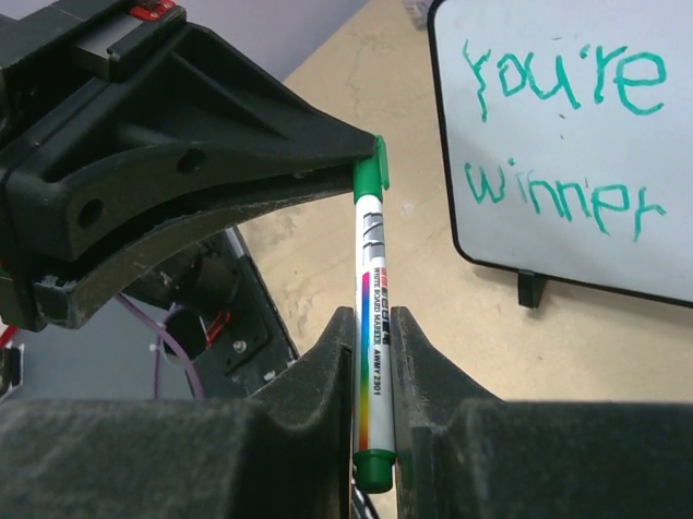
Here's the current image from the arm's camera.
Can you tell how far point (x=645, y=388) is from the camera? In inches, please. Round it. ~12 inches
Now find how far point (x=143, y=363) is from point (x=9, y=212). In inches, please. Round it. ~21 inches
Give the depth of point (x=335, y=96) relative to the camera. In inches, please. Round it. ~25 inches
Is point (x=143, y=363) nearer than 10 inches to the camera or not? no
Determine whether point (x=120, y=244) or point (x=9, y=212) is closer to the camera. point (x=9, y=212)
